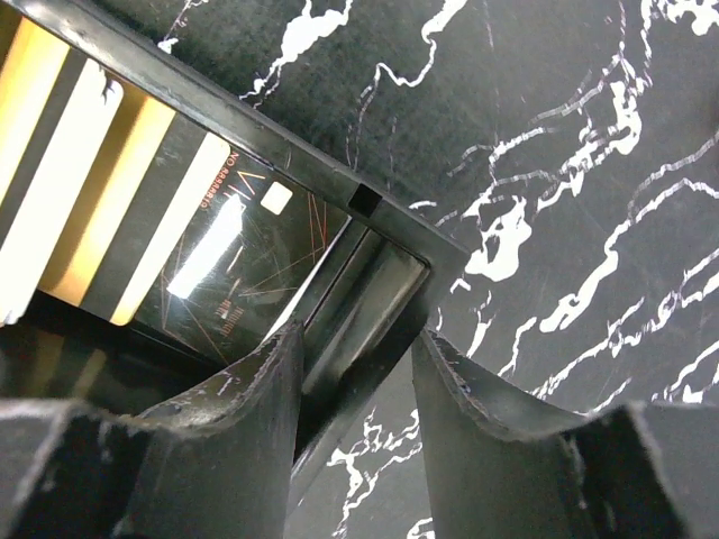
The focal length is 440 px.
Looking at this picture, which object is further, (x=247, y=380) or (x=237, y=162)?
(x=237, y=162)

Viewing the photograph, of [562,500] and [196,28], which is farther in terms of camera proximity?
[196,28]

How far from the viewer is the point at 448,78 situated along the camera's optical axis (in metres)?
0.18

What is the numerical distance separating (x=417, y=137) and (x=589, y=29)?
3.36 inches

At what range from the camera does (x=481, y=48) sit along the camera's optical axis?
0.589 ft

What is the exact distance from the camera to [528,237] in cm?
20.9

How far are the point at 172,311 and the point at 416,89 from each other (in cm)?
14.1

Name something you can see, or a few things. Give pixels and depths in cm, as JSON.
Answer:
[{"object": "credit cards", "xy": [146, 213], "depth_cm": 17.2}, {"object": "tray wall", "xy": [258, 129], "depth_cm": 11.1}]

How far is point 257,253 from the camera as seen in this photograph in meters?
0.19

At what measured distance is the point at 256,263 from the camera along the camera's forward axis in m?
0.19

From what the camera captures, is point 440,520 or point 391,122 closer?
point 440,520

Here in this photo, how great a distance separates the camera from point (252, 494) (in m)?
0.08

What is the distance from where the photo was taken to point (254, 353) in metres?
0.11

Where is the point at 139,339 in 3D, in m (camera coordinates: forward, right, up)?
(0.194, -0.099, -0.029)

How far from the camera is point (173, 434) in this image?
50mm

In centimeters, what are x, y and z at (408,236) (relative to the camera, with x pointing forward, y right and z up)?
(12.6, 1.3, 1.1)

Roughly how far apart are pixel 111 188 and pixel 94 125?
1.55 inches

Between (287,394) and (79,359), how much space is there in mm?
104
